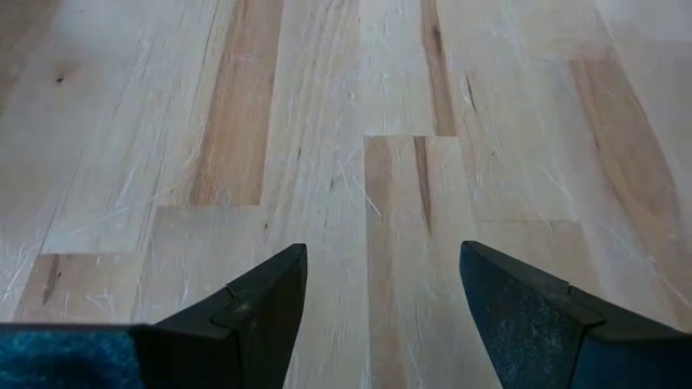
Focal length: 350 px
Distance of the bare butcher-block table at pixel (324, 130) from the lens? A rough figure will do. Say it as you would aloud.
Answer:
one hundred sixty-two millimetres
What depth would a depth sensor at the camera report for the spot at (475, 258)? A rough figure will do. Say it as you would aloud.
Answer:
ninety-four millimetres
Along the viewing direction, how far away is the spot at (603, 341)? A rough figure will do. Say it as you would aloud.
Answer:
fifty-three millimetres
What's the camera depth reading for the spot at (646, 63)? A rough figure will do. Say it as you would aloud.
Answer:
one hundred seventy-nine millimetres
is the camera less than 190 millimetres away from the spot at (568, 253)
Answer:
yes
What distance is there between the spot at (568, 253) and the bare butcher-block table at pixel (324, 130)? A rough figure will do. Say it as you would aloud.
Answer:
one hundred fourteen millimetres
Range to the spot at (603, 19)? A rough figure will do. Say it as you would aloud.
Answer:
one hundred ninety-three millimetres
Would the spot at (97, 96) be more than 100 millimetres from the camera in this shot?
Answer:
yes
